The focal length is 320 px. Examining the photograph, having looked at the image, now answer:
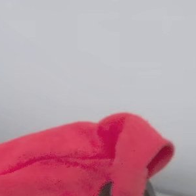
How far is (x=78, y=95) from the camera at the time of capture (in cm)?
36.9

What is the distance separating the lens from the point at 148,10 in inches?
11.02

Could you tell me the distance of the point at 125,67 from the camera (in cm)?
32.5

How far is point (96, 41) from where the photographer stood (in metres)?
0.314

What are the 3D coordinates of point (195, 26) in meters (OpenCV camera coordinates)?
(0.083, -0.060, 0.277)

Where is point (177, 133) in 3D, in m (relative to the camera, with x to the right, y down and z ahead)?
(0.091, 0.041, 0.365)

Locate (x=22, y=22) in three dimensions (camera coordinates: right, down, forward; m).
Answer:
(-0.072, -0.071, 0.325)

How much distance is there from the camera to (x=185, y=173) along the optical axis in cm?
40.9

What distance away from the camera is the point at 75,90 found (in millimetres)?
365

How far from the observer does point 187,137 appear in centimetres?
36.5

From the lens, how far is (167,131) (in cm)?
36.7

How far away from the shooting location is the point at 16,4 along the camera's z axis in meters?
0.312
